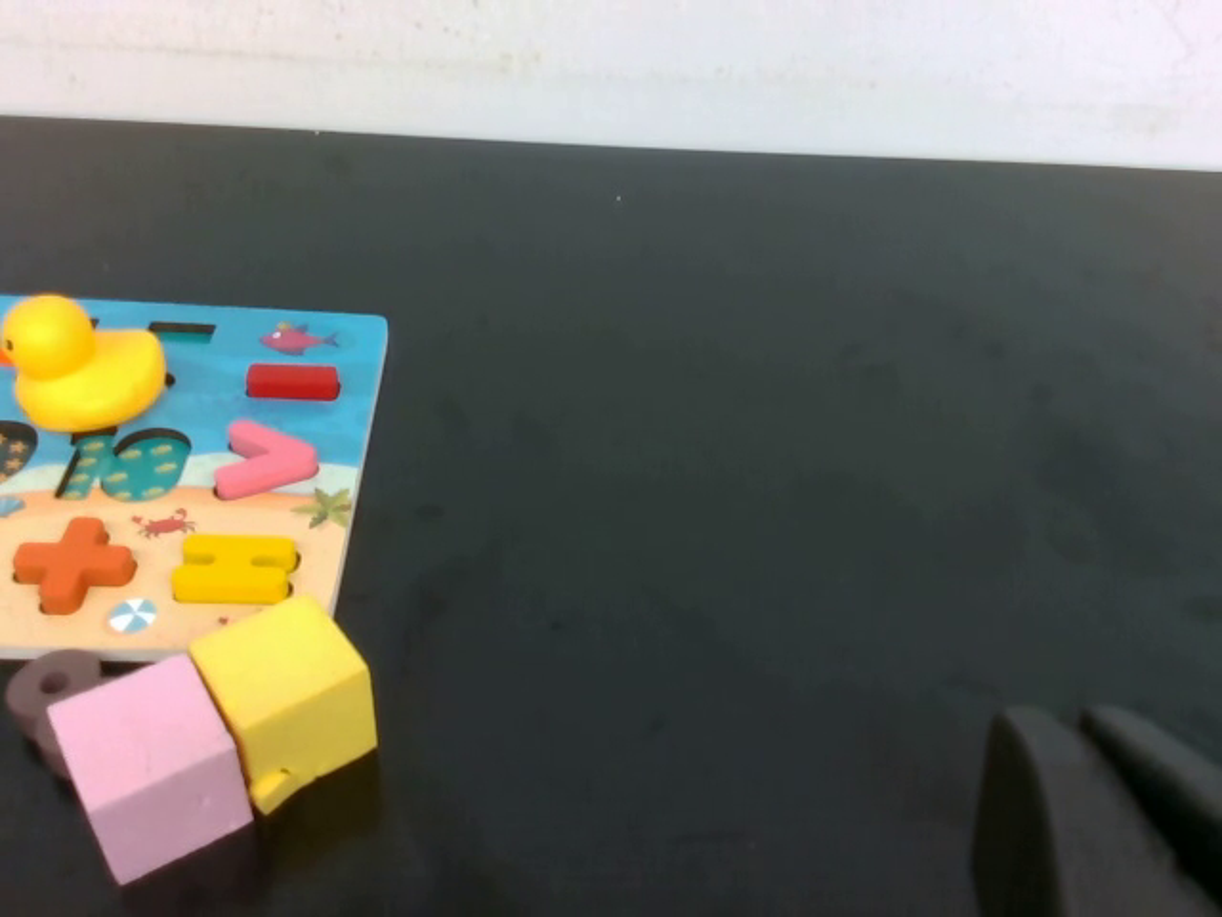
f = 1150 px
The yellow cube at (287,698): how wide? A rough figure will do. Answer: 0.03 m
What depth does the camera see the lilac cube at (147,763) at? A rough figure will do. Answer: 0.26 m
